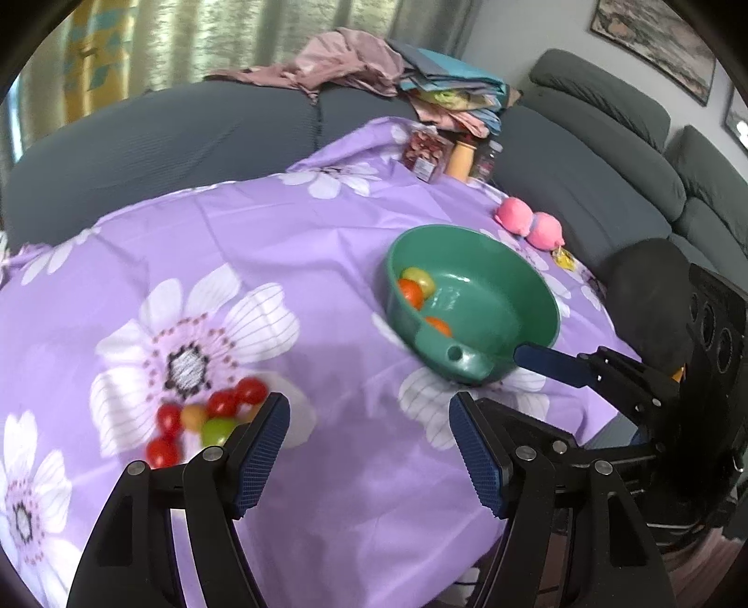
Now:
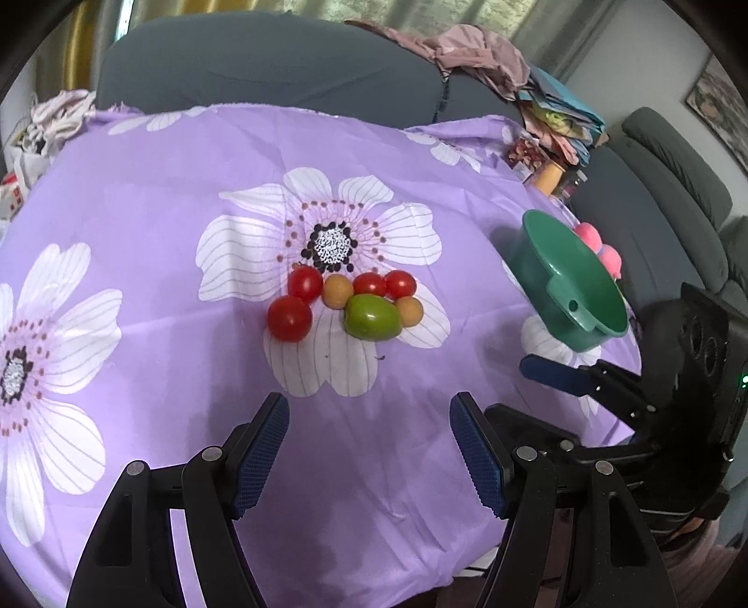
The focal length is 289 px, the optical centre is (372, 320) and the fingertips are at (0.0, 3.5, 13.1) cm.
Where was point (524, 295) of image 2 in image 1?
[403, 349]
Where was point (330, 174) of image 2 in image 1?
[185, 282]
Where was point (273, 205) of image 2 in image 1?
[133, 347]
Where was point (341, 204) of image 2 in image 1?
[186, 323]
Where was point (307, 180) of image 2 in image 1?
[162, 302]
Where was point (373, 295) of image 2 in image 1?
[220, 417]
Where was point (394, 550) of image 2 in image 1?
out of view
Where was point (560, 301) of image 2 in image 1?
[433, 355]
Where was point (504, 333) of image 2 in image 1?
[378, 405]
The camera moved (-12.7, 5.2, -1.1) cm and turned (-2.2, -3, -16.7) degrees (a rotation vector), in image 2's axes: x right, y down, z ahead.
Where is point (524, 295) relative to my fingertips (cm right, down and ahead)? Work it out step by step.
Match in image 1: (403, 349)
Lens distortion: too large to triangulate
Depth ≈ 27.5 cm
Right of the camera ≈ 16.0 cm
Down from the camera ≈ -2.7 cm
Offset = (right, down, depth) - fingertips = (16.0, -2.7, 27.5) - (0.0, 3.5, 13.1) = (16.0, -6.2, 14.4) cm
Between the fingers? no
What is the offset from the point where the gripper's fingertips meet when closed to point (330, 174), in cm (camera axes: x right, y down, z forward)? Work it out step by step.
Match in image 1: (185, 282)
Lens distortion: too large to triangulate
Depth ≈ 29.4 cm
Right of the camera ≈ -4.7 cm
Down from the camera ≈ -16.5 cm
Offset = (right, down, depth) - fingertips = (-4.7, -16.5, 29.4) - (0.0, 3.5, 13.1) = (-4.7, -20.0, 16.3) cm
Between the fingers? no
